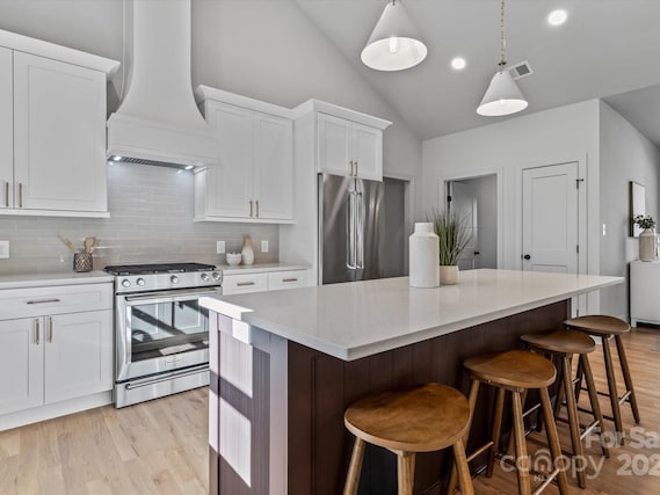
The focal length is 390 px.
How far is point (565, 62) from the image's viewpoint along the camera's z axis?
4.00 metres

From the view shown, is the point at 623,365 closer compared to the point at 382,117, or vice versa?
the point at 623,365

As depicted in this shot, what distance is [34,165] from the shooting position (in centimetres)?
267

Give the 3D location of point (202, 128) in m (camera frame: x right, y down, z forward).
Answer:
(-1.07, -1.01, 3.29)

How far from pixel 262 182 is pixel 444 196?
9.98 ft

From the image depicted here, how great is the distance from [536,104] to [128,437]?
16.9 ft

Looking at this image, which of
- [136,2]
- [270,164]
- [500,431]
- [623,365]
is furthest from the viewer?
[270,164]

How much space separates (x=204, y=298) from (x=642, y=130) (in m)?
6.75

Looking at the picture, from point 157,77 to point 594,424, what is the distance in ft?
12.4

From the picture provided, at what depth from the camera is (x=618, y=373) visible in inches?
129

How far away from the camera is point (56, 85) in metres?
2.72

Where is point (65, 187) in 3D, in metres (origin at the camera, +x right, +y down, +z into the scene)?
(-1.87, -0.43, 2.78)

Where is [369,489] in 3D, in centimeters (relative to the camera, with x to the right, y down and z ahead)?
(15, 92, 148)

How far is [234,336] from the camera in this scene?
1.42m

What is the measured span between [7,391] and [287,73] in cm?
379

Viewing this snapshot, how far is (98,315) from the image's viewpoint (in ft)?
8.80

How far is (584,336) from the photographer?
2.08 meters

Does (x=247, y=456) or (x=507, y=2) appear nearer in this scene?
(x=247, y=456)

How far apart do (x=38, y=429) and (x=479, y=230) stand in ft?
20.4

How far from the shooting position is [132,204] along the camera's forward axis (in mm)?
3387

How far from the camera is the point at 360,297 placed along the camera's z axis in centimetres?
167

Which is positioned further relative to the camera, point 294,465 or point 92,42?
point 92,42

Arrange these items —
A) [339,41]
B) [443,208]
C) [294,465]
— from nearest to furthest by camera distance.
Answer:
[294,465] → [339,41] → [443,208]
